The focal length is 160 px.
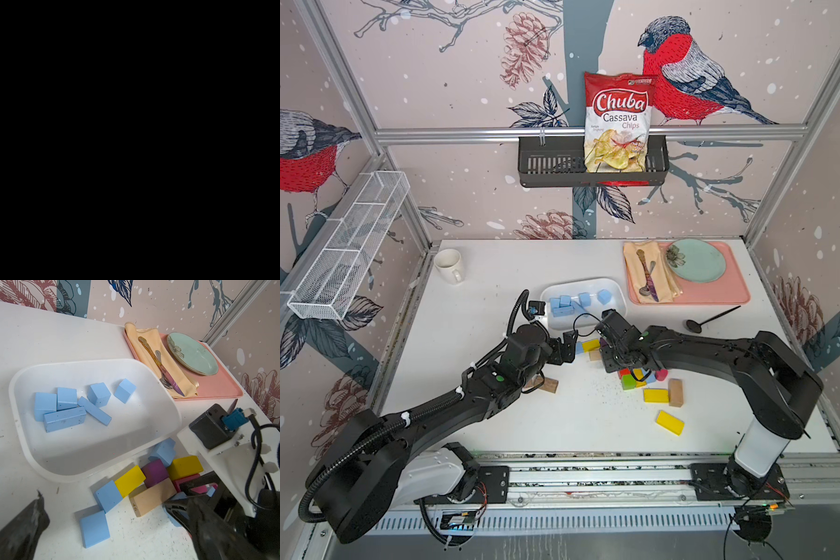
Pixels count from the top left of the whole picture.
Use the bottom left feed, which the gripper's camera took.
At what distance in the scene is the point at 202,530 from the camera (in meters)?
0.088

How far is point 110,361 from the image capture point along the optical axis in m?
0.281

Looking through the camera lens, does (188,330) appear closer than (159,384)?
No

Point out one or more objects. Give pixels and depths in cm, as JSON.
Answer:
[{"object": "tray", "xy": [28, 449], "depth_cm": 14.4}]

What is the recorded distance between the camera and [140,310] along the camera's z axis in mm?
526

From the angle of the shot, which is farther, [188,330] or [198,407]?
[188,330]

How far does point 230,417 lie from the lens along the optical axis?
17.0cm

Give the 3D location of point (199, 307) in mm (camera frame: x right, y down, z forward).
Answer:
(216, -397, 625)

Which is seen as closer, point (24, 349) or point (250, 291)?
point (24, 349)

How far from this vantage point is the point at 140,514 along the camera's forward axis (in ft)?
0.721

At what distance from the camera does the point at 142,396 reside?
34.4cm

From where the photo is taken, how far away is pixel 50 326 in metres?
0.347

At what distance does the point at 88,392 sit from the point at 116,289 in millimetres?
351

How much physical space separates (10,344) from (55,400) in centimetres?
17.3

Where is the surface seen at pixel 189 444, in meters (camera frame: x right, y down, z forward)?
(0.050, 0.024, 0.177)

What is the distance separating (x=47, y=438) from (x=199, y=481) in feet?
0.744

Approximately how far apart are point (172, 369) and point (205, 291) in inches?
13.32

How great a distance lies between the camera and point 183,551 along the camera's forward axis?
0.238m
